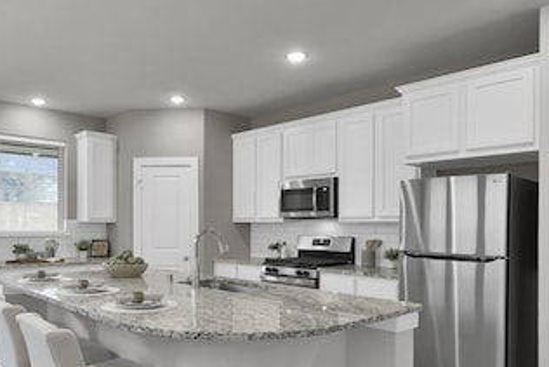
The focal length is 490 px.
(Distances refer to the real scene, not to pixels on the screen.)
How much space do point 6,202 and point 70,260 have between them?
3.13 feet

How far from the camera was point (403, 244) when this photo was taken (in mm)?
3751

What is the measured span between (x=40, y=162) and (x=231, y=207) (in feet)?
7.60

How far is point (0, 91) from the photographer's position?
4.93 m

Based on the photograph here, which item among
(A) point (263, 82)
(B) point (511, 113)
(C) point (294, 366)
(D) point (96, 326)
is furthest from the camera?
(A) point (263, 82)

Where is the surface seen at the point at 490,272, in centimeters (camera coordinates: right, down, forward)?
(140, 59, 327)

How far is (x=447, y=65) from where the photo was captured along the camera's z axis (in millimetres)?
4373

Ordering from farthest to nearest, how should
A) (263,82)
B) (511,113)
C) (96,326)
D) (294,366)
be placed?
(263,82) → (511,113) → (96,326) → (294,366)

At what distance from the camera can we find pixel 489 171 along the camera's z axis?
4.32 meters

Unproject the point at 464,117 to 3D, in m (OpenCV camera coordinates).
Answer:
(1.36, -0.46, 3.73)

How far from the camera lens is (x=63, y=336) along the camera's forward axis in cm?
184

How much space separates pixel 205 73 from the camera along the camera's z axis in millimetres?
4562

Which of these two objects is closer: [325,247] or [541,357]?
[541,357]

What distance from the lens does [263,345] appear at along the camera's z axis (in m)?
2.16

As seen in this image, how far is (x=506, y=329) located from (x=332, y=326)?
5.91 ft

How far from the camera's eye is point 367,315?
7.18 ft

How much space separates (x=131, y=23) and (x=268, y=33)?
963mm

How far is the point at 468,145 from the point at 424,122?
404mm

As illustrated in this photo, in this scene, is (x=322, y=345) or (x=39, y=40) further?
(x=39, y=40)

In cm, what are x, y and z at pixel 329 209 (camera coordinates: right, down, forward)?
(52, 27, 489)

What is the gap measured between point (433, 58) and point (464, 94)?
598 mm

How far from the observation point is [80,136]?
5748 mm

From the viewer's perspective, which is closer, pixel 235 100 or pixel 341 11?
pixel 341 11
